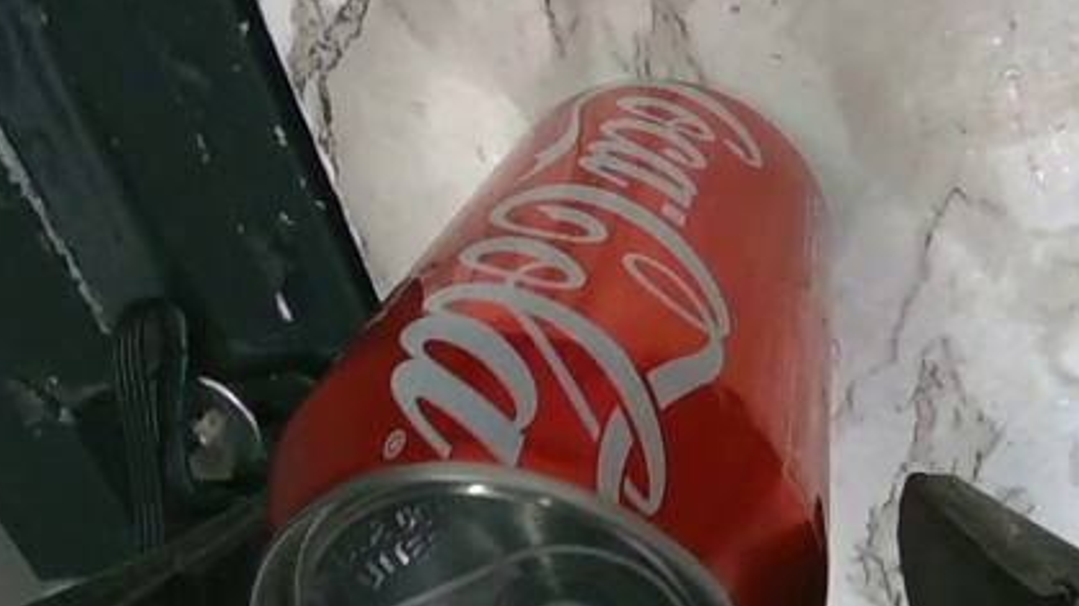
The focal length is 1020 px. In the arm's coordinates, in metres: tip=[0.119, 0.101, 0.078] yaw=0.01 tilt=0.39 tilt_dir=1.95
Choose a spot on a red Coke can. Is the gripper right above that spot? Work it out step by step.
Red Coke can: pixel (605, 335)
Spot straight below the gripper: (616, 488)
Offset right in the picture ≈ 0.004 m
Offset up in the picture ≈ 0.042 m
Picture right, in the arm's axes = (cos(yaw), sin(yaw)) = (cos(0.01), sin(0.01)) = (1.000, 0.010)
Picture up, in the arm's axes = (-sin(yaw), cos(yaw)) = (-0.010, 1.000)
Move = offset right * picture right + offset up * picture up = 0.004 * (1.000, 0.010) + 0.042 * (-0.010, 1.000) = (0.004, 0.042) m
New position = tip + move = (0.119, 0.101) + (0.004, 0.042) = (0.123, 0.143) m
Length of the move = sqrt(0.004^2 + 0.042^2) = 0.042 m
Lined up (within 0.02 m)? 0.042 >= 0.02, so no
